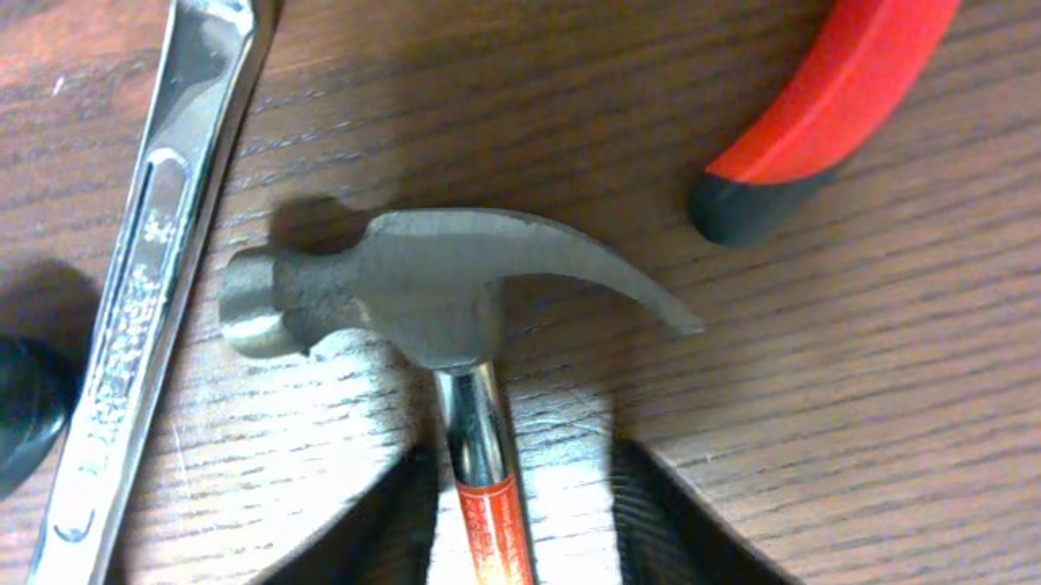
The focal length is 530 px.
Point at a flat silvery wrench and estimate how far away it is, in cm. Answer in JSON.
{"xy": [148, 277], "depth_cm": 8.0}
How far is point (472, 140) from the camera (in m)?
0.079
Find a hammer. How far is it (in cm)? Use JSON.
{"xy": [448, 283], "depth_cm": 7.6}
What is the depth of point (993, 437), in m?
0.093
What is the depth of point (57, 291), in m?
0.087
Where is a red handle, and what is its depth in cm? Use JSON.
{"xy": [814, 98], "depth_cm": 6.7}
